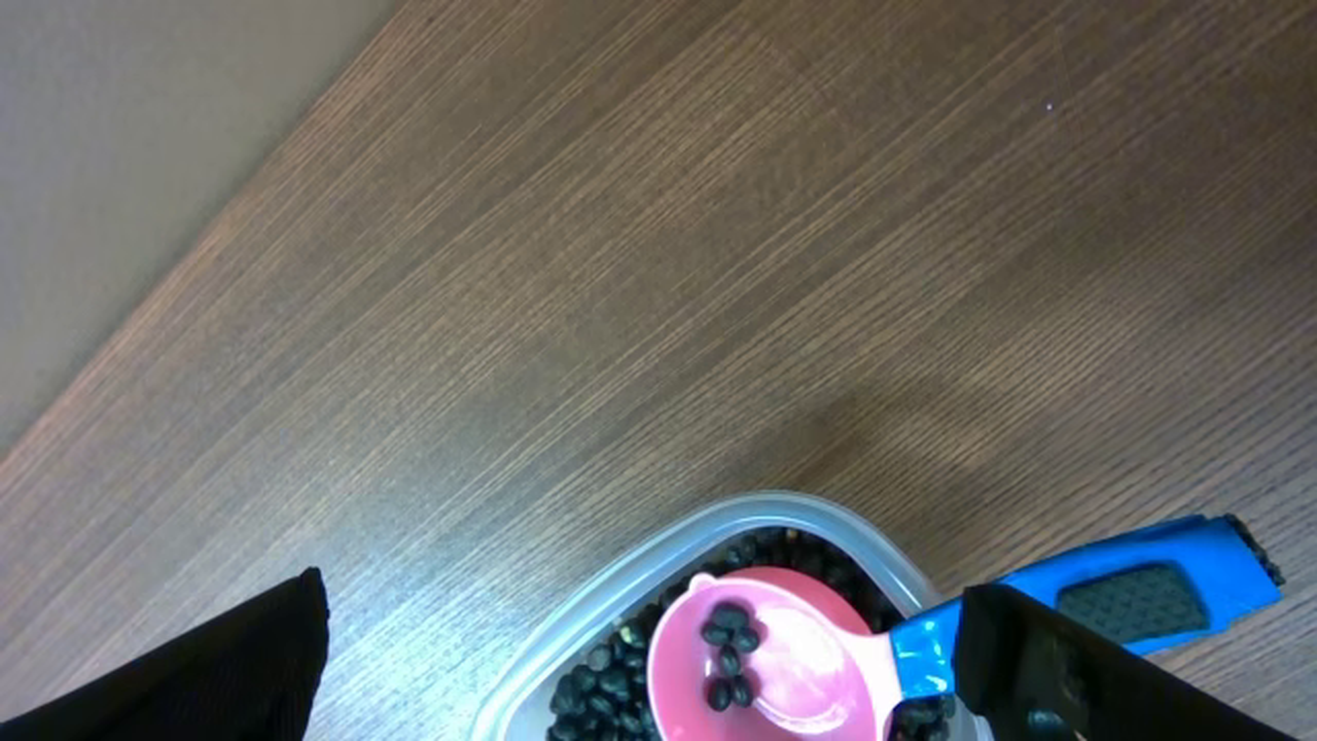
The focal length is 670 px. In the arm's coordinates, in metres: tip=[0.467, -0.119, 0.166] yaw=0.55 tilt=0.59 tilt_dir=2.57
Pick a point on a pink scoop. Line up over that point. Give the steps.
Pink scoop: at (820, 667)
Where the gripper would land: (752, 522)
Offset right in the image ≈ 0.017 m
Offset up in the image ≈ -0.042 m
Image right, in the arm's axes = (cos(yaw), sin(yaw)) = (cos(0.55), sin(0.55)) = (0.853, 0.523)
Image up, in the arm's axes = (-sin(yaw), cos(yaw)) = (-0.523, 0.853)
Move = offset right × image right + offset up × image up = 0.017 × (0.853, 0.523) + (-0.042) × (-0.523, 0.853) = (0.036, -0.027) m
Goal = tip + move = (0.467, -0.119) + (0.036, -0.027) = (0.503, -0.146) m
Length of the move = √(0.036² + (-0.027)²) = 0.045 m
Lined up to begin with (within 0.02 m)? 0.045 ≥ 0.02, so no
